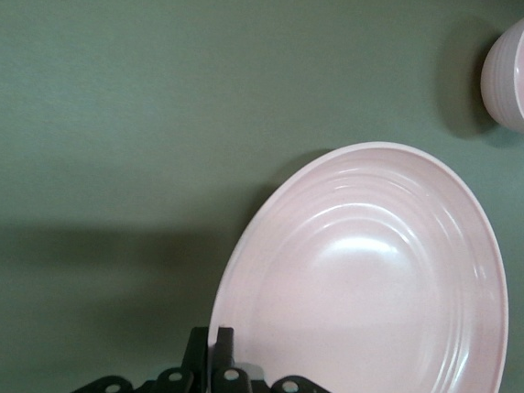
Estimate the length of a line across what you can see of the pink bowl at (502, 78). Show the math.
Physical size ≈ 9.3 cm
Opposite edges: (502, 35), (502, 125)
Apparent size = 125 - 35 = 90 px
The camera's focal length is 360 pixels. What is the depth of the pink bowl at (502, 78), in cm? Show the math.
Distance from the camera = focal length · physical size / apparent size = 360 · 9.3 / 90 = 37.2 cm
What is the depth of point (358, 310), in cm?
22.1
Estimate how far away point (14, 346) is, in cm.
25.9
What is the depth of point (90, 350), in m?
0.28
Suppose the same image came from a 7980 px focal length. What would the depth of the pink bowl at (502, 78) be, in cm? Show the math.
Distance from the camera = focal length · physical size / apparent size = 7980 · 9.3 / 90 = 824.6 cm
